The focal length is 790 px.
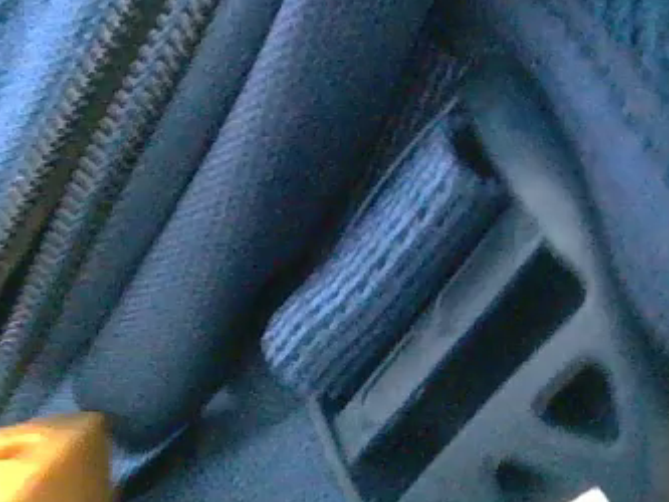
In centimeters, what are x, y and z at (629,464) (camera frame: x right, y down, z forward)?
(2.3, 1.6, 6.1)

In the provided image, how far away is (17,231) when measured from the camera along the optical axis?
79 mm

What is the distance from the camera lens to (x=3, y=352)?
0.09 m

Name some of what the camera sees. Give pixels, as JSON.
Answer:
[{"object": "black strap buckle", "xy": [501, 438]}]

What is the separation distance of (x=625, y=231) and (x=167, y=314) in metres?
0.04

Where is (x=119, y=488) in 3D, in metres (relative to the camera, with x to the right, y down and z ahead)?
(-0.020, 0.022, 0.076)

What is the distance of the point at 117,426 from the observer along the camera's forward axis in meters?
0.09

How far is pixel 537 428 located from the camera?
64 mm

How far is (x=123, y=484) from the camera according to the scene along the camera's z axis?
0.08 meters

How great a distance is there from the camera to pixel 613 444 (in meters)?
0.06

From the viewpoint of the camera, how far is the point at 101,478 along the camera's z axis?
3.22 inches

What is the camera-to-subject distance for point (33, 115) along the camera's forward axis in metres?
0.07
